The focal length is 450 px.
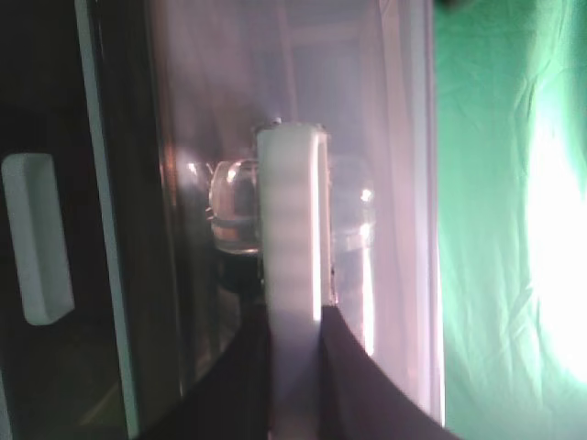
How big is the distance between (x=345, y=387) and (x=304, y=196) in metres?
0.04

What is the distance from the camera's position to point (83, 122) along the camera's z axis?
33.2 cm

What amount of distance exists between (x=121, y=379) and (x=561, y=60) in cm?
50.6

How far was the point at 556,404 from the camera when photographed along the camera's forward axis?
0.51 metres

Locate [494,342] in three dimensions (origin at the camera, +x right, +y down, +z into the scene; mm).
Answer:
(223, 155, 506)

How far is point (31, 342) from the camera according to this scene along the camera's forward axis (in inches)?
12.83

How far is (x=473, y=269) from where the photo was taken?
49.9 cm

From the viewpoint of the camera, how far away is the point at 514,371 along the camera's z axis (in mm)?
508

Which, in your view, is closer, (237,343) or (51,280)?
(237,343)

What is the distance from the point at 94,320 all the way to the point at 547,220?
0.45m

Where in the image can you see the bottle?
(237, 206)

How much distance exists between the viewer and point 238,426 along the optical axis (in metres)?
0.07

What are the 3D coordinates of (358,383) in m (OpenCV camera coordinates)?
(0.011, 0.032, 0.079)

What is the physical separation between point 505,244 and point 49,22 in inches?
18.51

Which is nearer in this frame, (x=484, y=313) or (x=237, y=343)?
(x=237, y=343)

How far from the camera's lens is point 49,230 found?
1.054 ft

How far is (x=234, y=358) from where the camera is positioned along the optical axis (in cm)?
8.7
